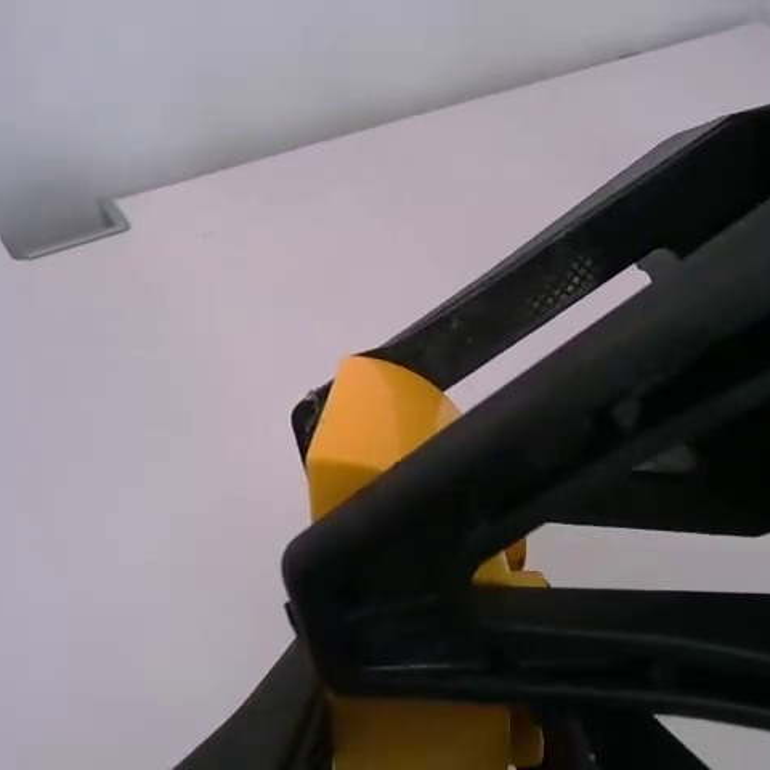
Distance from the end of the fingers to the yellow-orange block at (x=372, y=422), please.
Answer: 1.5 in
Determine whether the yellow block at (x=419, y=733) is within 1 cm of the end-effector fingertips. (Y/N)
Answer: N
